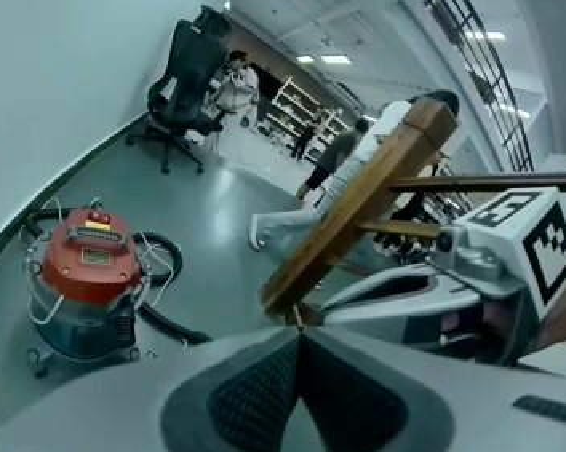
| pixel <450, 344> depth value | 0.13 meters |
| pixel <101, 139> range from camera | 1.30 meters |
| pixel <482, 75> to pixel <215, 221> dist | 4.43 meters |
